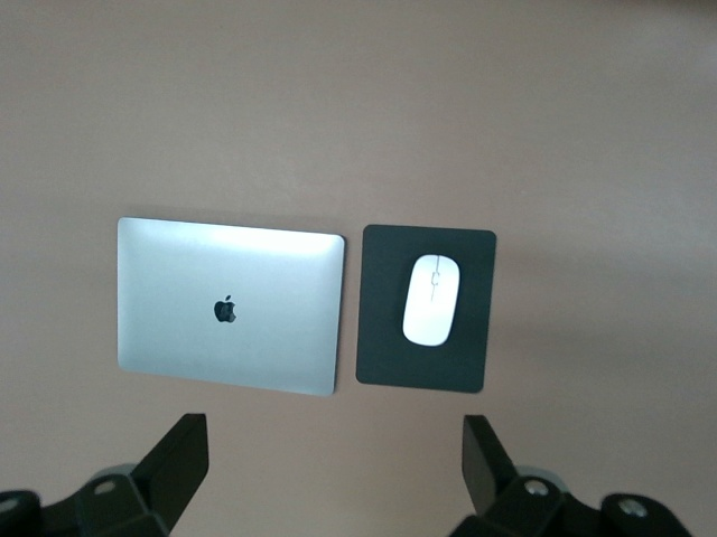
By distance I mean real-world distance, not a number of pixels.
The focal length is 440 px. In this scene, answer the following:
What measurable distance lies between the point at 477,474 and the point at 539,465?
50.9 cm

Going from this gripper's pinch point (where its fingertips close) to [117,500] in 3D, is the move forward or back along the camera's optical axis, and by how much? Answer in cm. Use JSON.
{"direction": "back", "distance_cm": 6.6}

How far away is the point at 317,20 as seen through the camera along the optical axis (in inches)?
20.50

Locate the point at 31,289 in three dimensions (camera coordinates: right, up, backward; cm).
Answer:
(-46.4, -2.2, -60.5)

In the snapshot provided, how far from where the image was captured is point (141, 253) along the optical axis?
576 millimetres

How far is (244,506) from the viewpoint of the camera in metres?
0.613

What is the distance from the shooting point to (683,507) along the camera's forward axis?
548mm

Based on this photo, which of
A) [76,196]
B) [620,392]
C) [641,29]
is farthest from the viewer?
[76,196]

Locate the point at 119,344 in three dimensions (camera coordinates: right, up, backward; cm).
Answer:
(-33.7, -9.8, -59.9)

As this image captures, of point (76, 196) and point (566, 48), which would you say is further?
point (76, 196)

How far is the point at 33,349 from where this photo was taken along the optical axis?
24.30 inches

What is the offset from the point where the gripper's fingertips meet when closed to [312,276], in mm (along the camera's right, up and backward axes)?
(-53, 58, -387)

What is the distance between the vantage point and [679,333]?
522 millimetres

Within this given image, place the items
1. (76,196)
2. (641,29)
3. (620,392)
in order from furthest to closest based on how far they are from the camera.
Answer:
(76,196) > (620,392) > (641,29)

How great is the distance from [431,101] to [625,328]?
1.193 feet

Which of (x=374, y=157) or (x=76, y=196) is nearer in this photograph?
(x=374, y=157)

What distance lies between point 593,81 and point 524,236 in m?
0.193

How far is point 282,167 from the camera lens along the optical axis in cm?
54.7

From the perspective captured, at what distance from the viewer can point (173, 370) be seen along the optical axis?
0.594 m

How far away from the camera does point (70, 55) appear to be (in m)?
0.558

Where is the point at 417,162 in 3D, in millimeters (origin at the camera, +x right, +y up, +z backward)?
(67, 135, -529)

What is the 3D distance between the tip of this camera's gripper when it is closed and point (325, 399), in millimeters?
431

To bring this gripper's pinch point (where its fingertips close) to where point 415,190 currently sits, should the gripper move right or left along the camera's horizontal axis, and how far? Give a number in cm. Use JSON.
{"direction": "right", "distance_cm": 7.5}

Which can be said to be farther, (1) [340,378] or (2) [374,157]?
(1) [340,378]

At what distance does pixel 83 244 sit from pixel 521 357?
23.67 inches

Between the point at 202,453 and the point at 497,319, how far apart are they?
0.456m

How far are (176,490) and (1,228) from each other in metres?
0.662
